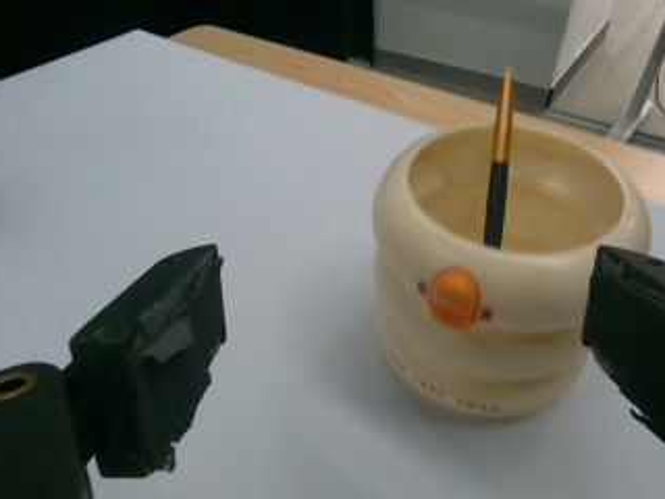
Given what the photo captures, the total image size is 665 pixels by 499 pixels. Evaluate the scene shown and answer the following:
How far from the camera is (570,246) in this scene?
0.202 m

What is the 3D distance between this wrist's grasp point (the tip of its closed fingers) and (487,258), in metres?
0.047

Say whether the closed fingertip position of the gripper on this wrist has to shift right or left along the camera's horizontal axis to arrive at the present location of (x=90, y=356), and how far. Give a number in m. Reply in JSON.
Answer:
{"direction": "left", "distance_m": 0.050}

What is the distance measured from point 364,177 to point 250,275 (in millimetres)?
119

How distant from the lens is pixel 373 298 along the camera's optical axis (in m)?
0.255

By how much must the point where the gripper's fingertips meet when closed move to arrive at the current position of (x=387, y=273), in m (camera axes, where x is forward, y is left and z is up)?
(0.074, -0.007, -0.001)

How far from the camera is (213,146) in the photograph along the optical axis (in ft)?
1.272

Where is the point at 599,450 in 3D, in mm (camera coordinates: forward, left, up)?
(184, -114, -86)

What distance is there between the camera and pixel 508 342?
0.156 metres

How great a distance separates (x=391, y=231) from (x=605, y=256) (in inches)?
3.38

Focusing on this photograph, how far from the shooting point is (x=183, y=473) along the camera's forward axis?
19.7cm

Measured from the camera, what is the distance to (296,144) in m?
0.380

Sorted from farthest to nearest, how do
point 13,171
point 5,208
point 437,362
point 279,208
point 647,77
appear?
point 647,77
point 13,171
point 5,208
point 279,208
point 437,362

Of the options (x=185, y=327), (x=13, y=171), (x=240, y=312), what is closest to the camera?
(x=185, y=327)

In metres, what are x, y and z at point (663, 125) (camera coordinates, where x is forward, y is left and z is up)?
(1.553, -1.203, 0.449)

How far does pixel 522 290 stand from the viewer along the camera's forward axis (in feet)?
0.462

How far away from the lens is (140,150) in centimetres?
39.2

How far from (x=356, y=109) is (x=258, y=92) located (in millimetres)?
105

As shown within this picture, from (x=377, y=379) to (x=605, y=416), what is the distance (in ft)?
0.342

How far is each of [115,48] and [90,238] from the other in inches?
13.49

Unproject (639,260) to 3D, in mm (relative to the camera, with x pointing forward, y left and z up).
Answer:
(83, -59, -2)

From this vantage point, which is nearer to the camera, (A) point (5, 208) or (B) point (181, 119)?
(A) point (5, 208)

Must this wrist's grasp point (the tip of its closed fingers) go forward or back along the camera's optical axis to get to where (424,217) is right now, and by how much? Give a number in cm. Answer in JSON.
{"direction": "forward", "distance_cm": 4.7}

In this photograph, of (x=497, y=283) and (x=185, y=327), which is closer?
(x=185, y=327)

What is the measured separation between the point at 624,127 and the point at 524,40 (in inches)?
18.65

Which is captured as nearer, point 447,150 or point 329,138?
point 447,150

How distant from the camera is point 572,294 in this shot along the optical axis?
0.464 ft
